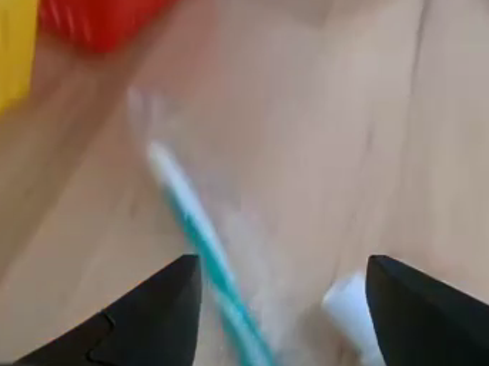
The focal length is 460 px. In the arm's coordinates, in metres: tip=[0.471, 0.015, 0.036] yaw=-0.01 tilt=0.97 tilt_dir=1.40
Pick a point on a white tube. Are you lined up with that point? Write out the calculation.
White tube: pixel (357, 322)
Spot straight below the gripper: (252, 329)
Error right in the image ~ 0.032 m
Error up in the image ~ 0.002 m
Image right, in the arm's axes = (cos(yaw), sin(yaw)) = (cos(-0.01), sin(-0.01)) = (1.000, -0.010)
Image up, in the arm's axes = (-sin(yaw), cos(yaw)) = (0.010, 1.000)
Move = error right * image right + error up * image up = 0.032 * (1.000, -0.010) + 0.002 * (0.010, 1.000) = (0.032, 0.002) m
Goal = tip + move = (0.471, 0.015) + (0.032, 0.002) = (0.503, 0.017) m
Distance to move = sqrt(0.032**2 + 0.002**2) = 0.032 m
Lined up (within 0.02 m)? 0.032 >= 0.02, so no
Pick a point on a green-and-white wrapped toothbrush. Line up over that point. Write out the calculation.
Green-and-white wrapped toothbrush: pixel (211, 274)
Spot straight below the gripper: (252, 329)
Error right in the image ~ -0.013 m
Error up in the image ~ 0.016 m
Image right, in the arm's axes = (cos(yaw), sin(yaw)) = (cos(-0.01), sin(-0.01)) = (1.000, -0.010)
Image up, in the arm's axes = (-sin(yaw), cos(yaw)) = (0.010, 1.000)
Move = error right * image right + error up * image up = -0.013 * (1.000, -0.010) + 0.016 * (0.010, 1.000) = (-0.013, 0.016) m
Goal = tip + move = (0.471, 0.015) + (-0.013, 0.016) = (0.458, 0.031) m
Distance to move = sqrt((-0.013)**2 + 0.016**2) = 0.021 m
Lined up already (within 0.02 m)? 0.021 >= 0.02, so no
